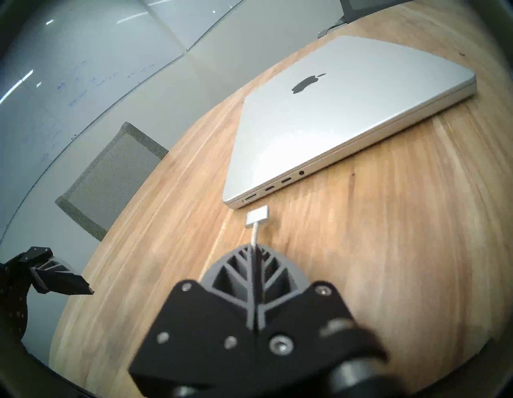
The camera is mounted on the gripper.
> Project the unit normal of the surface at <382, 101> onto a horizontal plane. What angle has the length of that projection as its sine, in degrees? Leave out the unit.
1
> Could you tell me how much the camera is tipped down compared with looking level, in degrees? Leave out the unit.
34
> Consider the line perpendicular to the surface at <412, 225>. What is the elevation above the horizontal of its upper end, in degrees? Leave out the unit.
90
